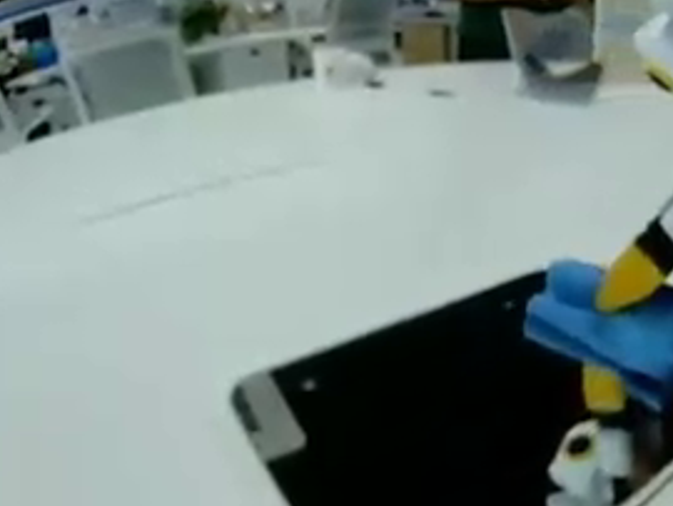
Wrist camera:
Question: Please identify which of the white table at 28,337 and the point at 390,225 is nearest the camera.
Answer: The white table at 28,337.

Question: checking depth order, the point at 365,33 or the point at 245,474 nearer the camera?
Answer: The point at 245,474.

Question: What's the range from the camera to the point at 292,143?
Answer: 687 mm.

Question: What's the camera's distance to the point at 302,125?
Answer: 769 mm.

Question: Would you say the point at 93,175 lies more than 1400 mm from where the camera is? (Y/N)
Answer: N.

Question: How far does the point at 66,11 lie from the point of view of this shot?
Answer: 4660 mm.

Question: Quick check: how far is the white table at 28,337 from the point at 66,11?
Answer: 5737 mm.

